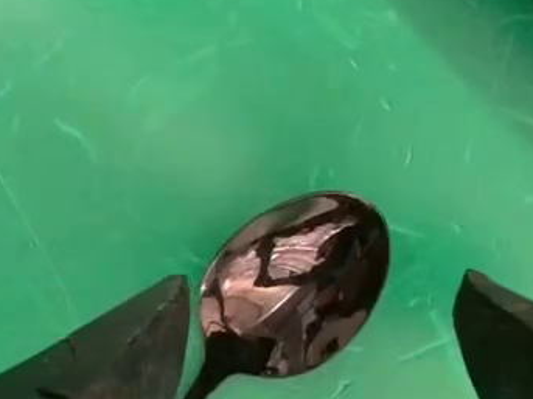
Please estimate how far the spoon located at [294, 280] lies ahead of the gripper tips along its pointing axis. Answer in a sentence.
That'd be 1.4 cm.
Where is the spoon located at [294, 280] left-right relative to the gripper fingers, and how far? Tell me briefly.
0.9 cm left or so.
